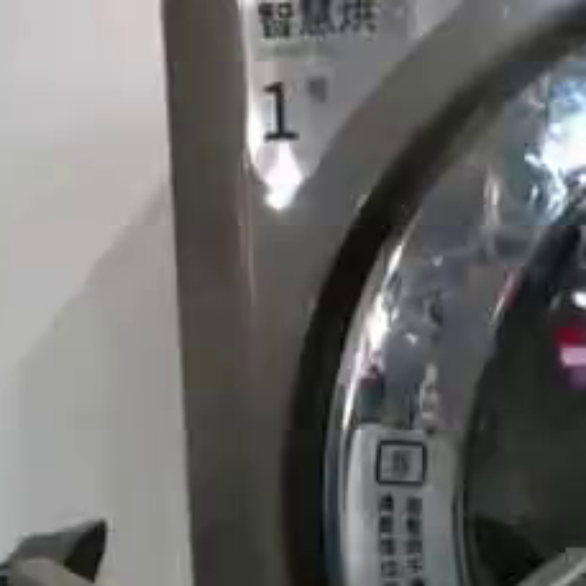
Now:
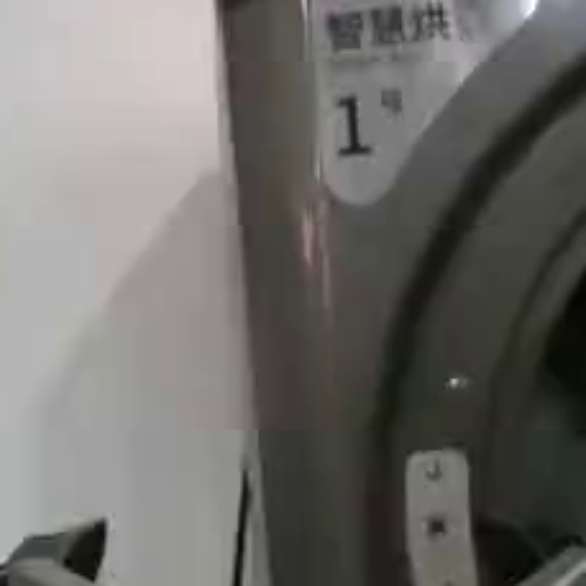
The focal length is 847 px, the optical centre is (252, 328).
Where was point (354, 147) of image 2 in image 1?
[280, 132]
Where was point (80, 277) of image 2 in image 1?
[60, 256]
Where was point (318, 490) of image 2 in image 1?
[238, 465]
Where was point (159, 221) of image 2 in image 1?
[140, 203]
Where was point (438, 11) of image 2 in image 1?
[365, 4]
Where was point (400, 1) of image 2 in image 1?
out of view
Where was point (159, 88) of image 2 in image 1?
[144, 71]
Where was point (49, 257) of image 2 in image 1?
[31, 235]
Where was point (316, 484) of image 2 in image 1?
[236, 460]
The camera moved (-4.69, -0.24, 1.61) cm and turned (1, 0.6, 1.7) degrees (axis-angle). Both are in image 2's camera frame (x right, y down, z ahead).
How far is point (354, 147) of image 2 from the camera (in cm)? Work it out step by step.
Match in image 1: (280, 132)
Lens distortion: small
Corrected for the turn = (280, 132) rotated by (-1, -0.6, -1.7) degrees = (265, 147)
Parallax in x = 265 − 354 = -89 px
Pixels from centre = 265 − 252 = 13 px
Depth = (focal length × move right − pixels from centre × move ahead) ÷ parallax = (847 × (-4.69) − 13 × 1.61) ÷ (-89) = (-3972.43 − 20.93) ÷ (-89) = -3993.36 ÷ (-89) = 44.9 cm
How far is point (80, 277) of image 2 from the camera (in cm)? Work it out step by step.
Match in image 1: (60, 256)
Lens distortion: small
Corrected for the turn = (60, 256) rotated by (-1, -0.6, -1.7) degrees = (49, 277)
Parallax in x = 49 − 80 = -31 px
Pixels from centre = 49 − 252 = -203 px
Depth = (focal length × move right − pixels from centre × move ahead) ÷ parallax = (847 × (-4.69) − (-203) × 1.61) ÷ (-31) = (-3972.43 − (-326.83)) ÷ (-31) = -3645.6 ÷ (-31) = 117.6 cm
